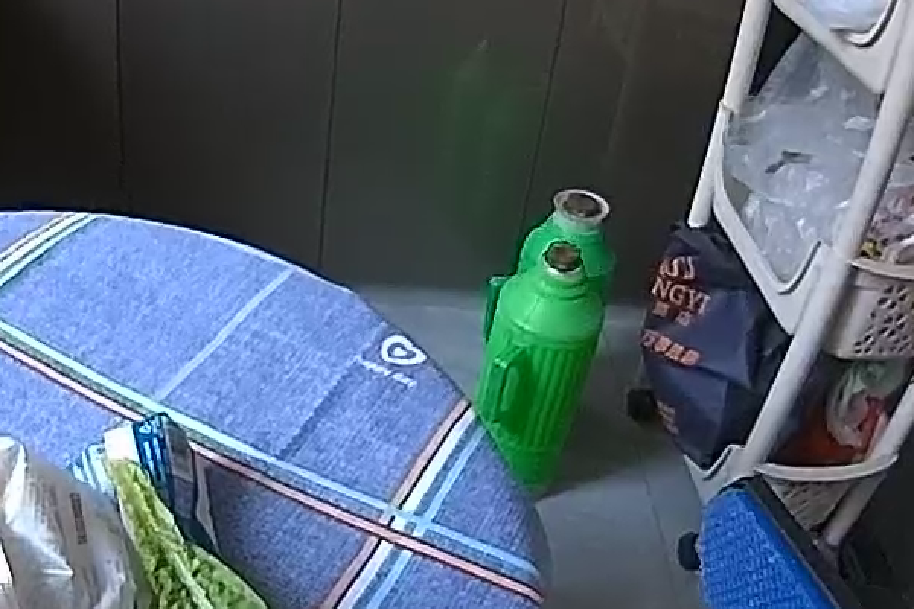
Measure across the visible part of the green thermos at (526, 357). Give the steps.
Actual size ≈ 12.2 cm
Endpoints: (488, 348), (587, 373)
Apparent size = √((587 − 488)² + (373 − 348)²) = 102 px
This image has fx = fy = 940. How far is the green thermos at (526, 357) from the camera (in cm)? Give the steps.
Distance from the camera = focal length × actual size ÷ apparent size = 940 × 12.2 ÷ 102 = 112.4 cm
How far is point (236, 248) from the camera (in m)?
0.634
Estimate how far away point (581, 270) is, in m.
1.030
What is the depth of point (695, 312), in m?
1.051
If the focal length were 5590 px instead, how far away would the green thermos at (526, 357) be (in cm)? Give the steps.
Distance from the camera = focal length × actual size ÷ apparent size = 5590 × 12.2 ÷ 102 = 668.6 cm
